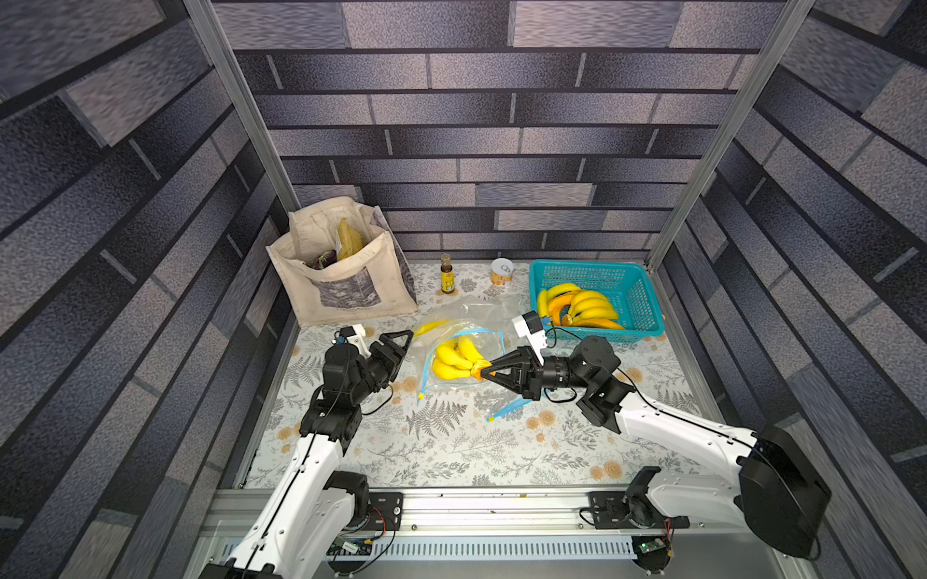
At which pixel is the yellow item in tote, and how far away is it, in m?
(352, 240), 0.969 m
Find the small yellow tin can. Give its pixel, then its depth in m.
(501, 268), 1.137 m
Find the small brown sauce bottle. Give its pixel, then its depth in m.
(447, 270), 1.075 m
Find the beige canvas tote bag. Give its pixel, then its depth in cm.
(339, 260), 85.1 cm
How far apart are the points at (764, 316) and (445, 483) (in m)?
0.817
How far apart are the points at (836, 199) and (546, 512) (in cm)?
84.1
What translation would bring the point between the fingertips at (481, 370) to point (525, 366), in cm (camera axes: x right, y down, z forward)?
7.6, -1.3, -2.6
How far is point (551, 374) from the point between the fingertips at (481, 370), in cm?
12.6
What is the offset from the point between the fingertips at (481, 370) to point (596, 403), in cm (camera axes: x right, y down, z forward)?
19.7, 4.8, -3.9
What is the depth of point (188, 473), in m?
0.697
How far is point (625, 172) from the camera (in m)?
1.021
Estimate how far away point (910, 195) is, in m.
0.530
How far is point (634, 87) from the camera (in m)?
0.846
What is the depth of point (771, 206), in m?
0.780
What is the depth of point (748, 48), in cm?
77.3
